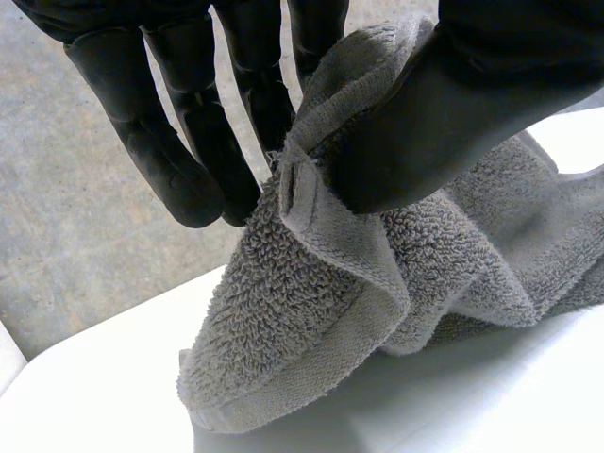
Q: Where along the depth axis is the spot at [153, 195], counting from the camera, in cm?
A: 65 cm
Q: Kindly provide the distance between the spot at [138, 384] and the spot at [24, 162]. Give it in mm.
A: 412 mm
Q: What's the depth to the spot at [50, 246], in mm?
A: 601 mm
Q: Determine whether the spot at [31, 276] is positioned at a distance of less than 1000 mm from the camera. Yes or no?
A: Yes
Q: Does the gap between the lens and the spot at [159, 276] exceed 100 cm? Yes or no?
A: No
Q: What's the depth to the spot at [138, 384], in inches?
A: 16 in
